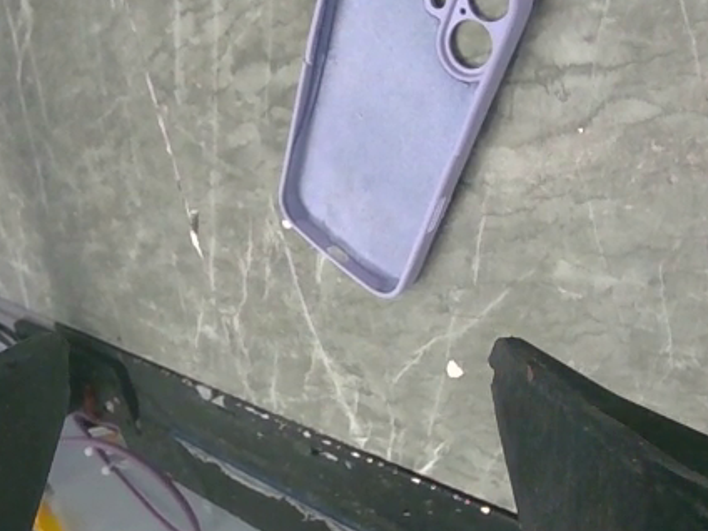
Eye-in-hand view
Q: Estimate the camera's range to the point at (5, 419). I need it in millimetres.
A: 114 millimetres, roughly.
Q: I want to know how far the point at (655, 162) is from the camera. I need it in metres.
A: 0.226 metres.
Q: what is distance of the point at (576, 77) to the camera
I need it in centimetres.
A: Somewhere near 23.0 centimetres.
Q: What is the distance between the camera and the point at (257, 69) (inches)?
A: 12.7 inches, roughly.
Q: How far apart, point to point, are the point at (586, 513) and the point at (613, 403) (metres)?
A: My estimate is 0.016 metres.
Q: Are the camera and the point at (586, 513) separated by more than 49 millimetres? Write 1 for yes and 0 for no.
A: 1
